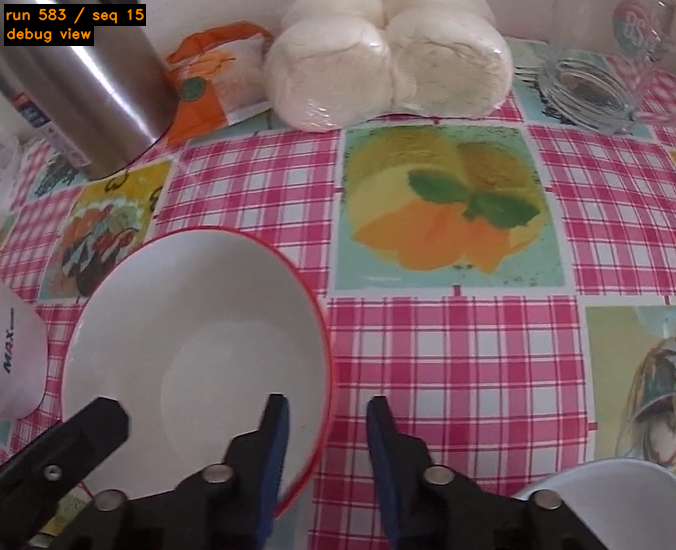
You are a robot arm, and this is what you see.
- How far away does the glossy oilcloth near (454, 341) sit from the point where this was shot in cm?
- 15.4cm.
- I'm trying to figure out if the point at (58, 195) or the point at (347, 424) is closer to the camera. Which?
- The point at (347, 424).
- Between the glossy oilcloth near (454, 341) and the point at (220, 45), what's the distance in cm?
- 27.6cm.
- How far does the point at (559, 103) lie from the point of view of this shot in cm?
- 20.3cm.
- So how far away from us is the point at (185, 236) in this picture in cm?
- 13.0cm.
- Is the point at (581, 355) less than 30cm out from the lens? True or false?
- True.
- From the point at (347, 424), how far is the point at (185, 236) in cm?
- 10.2cm.
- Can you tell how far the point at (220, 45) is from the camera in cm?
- 24.4cm.
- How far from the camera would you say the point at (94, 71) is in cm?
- 19.7cm.
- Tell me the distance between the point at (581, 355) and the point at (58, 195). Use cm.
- 43.4cm.
